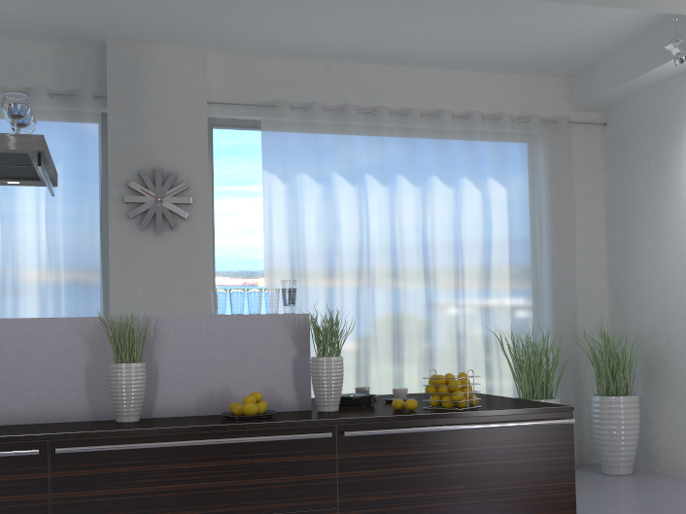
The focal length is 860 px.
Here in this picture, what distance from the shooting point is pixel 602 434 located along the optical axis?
691 cm

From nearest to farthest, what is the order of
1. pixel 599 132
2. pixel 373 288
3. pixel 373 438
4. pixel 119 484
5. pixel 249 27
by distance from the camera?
pixel 119 484
pixel 373 438
pixel 249 27
pixel 373 288
pixel 599 132

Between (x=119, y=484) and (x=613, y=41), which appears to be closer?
(x=119, y=484)

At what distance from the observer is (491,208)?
7537 mm

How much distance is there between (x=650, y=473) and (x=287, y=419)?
4.54m

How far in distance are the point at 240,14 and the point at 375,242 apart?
6.95 ft

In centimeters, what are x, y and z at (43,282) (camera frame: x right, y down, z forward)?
(-222, 19, 649)

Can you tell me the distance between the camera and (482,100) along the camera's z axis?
7650 mm

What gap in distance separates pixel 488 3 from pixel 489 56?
3.86ft

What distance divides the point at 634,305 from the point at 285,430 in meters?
4.80

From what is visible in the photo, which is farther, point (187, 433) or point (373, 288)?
point (373, 288)

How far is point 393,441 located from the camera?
11.6 feet

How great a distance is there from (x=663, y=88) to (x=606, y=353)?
7.26 ft

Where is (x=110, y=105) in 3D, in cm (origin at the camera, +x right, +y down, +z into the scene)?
(-177, -115, 670)

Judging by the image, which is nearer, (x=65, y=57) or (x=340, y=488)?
(x=340, y=488)

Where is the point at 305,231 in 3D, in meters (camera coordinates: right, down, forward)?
(-0.30, -0.20, 7.09)

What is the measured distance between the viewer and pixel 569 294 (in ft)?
24.9

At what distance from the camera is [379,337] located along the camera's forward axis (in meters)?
7.13

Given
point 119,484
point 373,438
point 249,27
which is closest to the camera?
point 119,484

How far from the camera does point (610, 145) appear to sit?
777 cm

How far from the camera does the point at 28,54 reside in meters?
6.73

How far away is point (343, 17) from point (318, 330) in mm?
3221

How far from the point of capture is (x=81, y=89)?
6.69 meters
